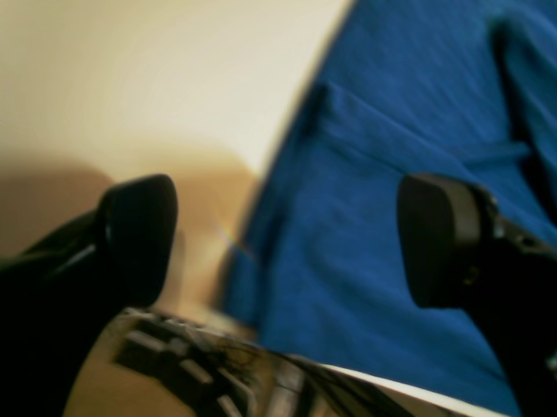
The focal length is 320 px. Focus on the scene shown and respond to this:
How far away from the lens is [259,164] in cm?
16.6

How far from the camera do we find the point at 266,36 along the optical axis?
17.9 cm

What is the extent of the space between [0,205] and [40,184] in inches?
0.68

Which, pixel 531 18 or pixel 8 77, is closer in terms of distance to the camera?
pixel 8 77

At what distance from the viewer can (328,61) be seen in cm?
18.5

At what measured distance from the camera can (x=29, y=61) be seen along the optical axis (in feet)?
0.491

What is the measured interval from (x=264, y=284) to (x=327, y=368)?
0.050 m

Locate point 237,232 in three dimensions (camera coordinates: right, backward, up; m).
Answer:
(-0.020, -0.158, -0.012)

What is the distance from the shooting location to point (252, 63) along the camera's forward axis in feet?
0.571

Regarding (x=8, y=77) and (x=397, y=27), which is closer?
(x=8, y=77)

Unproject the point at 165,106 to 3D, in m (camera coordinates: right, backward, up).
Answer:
(-0.056, -0.160, 0.051)

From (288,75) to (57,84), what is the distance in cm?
11.3

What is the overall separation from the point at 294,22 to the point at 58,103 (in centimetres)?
13.0

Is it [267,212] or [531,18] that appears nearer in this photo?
[267,212]

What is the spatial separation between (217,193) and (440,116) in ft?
0.498

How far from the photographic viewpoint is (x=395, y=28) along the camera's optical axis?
20.1cm

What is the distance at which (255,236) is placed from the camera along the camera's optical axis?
0.521ft

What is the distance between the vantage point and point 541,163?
8.03 inches

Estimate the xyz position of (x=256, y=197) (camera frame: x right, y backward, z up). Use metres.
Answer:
(-0.011, -0.162, 0.006)

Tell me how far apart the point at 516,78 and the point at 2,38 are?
30.0 centimetres

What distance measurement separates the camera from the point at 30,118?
0.146 m
